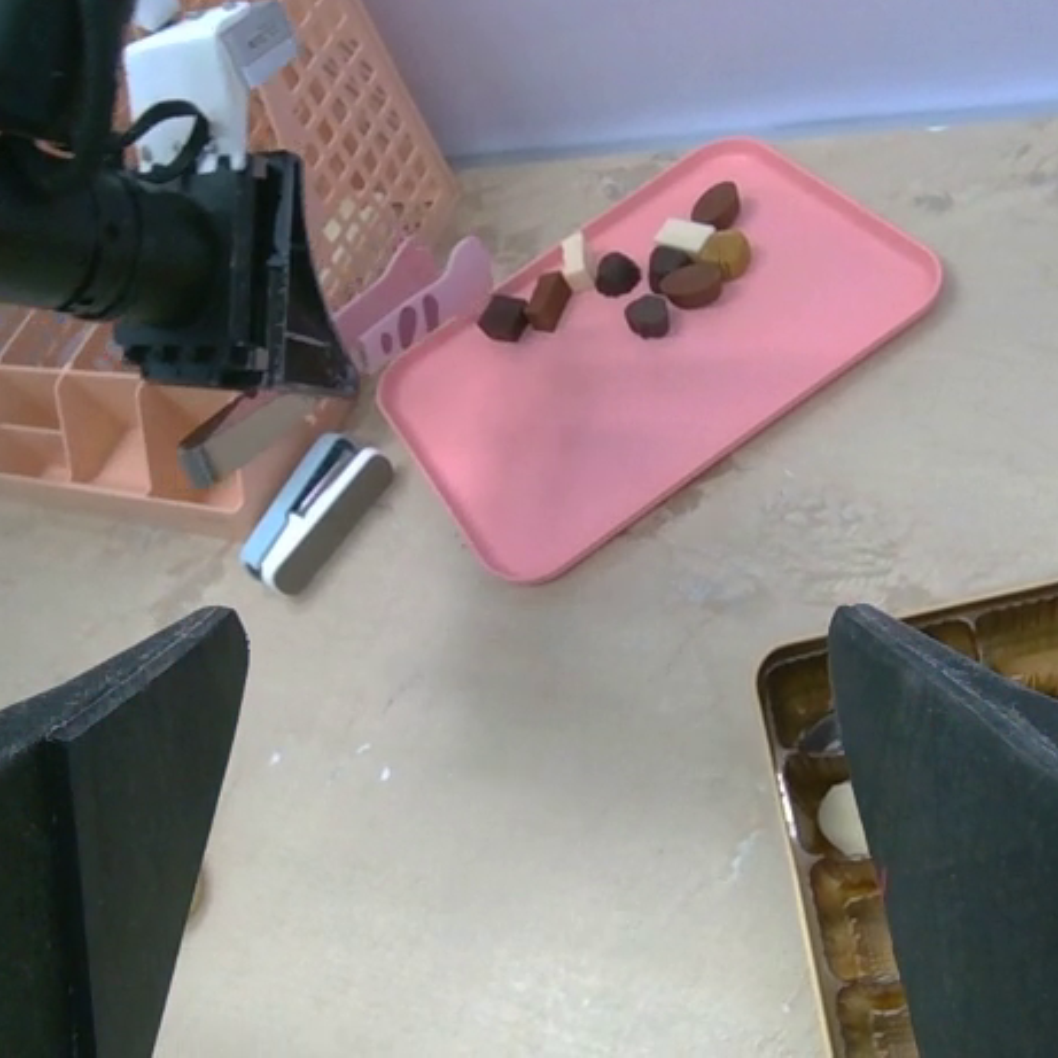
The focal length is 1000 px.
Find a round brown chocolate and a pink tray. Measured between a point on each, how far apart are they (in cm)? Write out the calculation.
Round brown chocolate: pixel (691, 288), depth: about 59.7 cm
Pink tray: pixel (563, 425), depth: about 59.3 cm
Difference across the image: about 11.3 cm
Depth difference = 59.7 - 59.3 = 0.4 cm
Distance = sqrt(difference across the image^2 + depth difference^2) = sqrt(11.3^2 + 0.4^2) = 11.3 cm
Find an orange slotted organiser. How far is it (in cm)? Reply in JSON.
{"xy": [28, 414], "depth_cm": 70.3}
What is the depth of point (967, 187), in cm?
58.4
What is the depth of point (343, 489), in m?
0.595
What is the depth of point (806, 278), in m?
0.585
